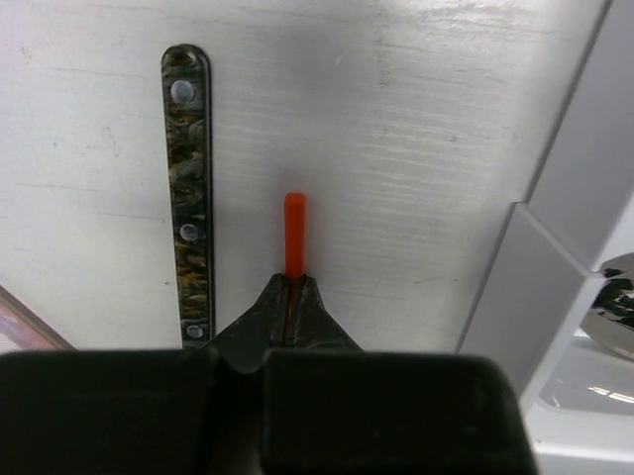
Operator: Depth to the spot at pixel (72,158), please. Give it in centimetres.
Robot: That's 12.9 cm.
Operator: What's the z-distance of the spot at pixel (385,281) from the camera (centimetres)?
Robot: 14.7 cm.
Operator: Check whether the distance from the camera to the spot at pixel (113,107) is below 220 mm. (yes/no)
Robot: Yes
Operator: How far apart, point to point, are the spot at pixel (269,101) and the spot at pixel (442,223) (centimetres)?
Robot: ~7.0 cm
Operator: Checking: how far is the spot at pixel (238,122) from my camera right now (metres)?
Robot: Maybe 0.120 m.
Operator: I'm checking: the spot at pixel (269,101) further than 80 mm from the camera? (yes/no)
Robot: Yes
